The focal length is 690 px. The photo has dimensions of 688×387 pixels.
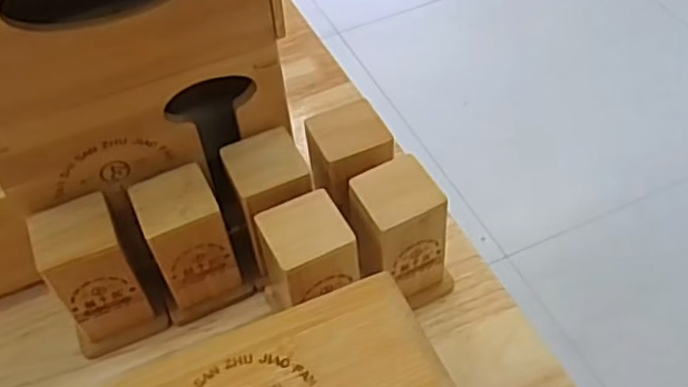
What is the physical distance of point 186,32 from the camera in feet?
1.162

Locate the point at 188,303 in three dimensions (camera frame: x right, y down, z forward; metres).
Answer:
(-0.097, 0.068, 0.432)

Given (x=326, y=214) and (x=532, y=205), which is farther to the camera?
(x=532, y=205)

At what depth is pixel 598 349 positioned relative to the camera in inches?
50.27

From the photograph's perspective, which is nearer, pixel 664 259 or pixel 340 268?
pixel 340 268

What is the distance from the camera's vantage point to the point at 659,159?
1484 mm

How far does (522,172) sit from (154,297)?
1.181m

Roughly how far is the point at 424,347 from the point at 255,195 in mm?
150

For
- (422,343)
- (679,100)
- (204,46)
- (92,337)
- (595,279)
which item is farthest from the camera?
(679,100)

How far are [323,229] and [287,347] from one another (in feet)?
0.305

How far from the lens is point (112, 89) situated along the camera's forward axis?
361 millimetres

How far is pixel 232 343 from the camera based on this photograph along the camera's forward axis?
0.967 ft

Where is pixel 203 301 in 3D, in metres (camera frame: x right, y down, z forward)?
(-0.088, 0.068, 0.435)

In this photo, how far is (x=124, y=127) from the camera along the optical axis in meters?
0.384

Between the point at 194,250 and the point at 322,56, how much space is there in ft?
0.834

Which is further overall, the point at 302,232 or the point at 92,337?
the point at 92,337

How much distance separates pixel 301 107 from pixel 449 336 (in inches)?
9.24

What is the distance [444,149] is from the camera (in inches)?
61.64

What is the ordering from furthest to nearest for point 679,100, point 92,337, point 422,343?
point 679,100 → point 92,337 → point 422,343

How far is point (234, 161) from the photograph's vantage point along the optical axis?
16.24 inches

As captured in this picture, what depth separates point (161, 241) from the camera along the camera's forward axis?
15.14 inches

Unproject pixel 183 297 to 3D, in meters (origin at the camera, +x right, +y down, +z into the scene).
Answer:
(-0.099, 0.064, 0.426)

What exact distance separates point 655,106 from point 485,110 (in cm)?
36.8
